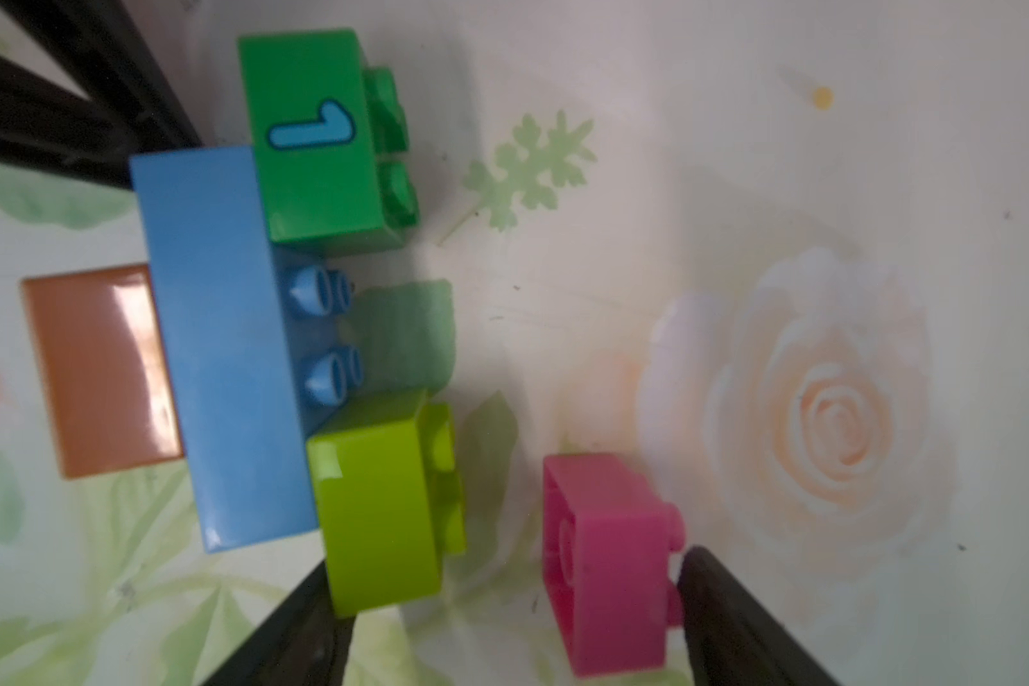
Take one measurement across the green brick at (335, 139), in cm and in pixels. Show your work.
Real size ≈ 2.8 cm
Opposite edges: (254, 152), (406, 129)
Size in pixels = √((406 − 254)² + (152 − 129)²) = 154 px
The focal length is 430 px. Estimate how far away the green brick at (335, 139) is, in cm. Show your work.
Distance from the camera = focal length × real size / size in pixels = 430 × 2.8 / 154 = 7.8 cm
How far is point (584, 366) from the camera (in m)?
0.116
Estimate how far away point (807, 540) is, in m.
0.128
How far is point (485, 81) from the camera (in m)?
0.109
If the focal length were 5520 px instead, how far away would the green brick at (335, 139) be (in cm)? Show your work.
Distance from the camera = focal length × real size / size in pixels = 5520 × 2.8 / 154 = 100.4 cm
